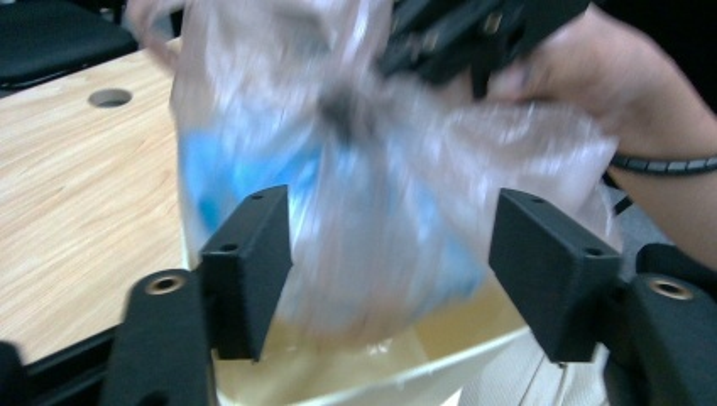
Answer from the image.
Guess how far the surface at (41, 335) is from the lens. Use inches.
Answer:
roughly 10.2 inches
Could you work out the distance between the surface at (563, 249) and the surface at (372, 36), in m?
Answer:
roughly 0.132 meters
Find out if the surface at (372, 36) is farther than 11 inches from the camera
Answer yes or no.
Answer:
no
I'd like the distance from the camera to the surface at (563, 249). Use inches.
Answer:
roughly 3.0 inches
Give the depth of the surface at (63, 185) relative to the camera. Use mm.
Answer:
roughly 361 millimeters
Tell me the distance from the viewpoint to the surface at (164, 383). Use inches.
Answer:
roughly 1.9 inches
